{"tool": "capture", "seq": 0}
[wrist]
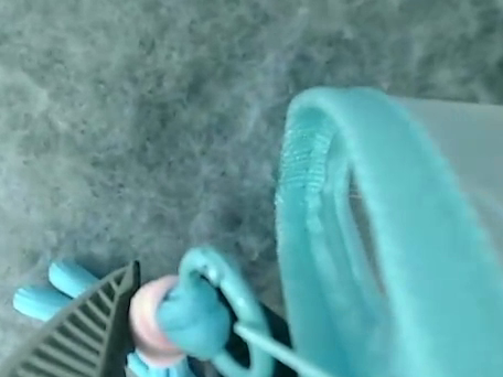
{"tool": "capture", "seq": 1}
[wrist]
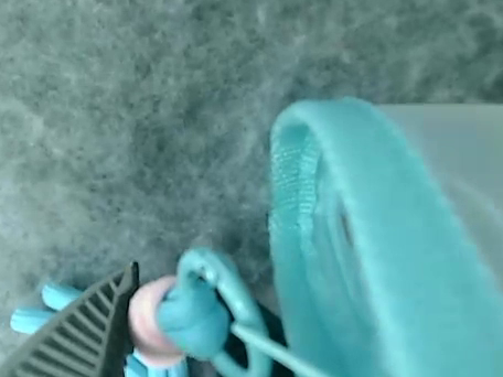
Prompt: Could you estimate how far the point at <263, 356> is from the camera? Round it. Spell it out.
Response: Eleven centimetres

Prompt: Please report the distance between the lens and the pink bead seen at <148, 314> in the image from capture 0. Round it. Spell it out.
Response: Twelve centimetres

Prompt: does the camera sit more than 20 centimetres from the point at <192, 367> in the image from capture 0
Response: No

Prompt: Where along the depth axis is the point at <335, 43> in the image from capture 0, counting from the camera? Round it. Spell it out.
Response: Twelve centimetres

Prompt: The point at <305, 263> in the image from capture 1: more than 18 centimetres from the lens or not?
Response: No

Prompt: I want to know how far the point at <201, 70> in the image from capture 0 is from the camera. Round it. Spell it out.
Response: Twelve centimetres

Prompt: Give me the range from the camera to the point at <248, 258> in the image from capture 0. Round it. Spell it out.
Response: Thirteen centimetres

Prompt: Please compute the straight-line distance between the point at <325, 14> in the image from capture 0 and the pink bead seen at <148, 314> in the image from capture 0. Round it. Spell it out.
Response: Eight centimetres

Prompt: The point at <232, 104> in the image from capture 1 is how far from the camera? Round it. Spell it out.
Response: Twelve centimetres

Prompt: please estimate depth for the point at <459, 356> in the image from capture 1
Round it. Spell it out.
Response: Seven centimetres

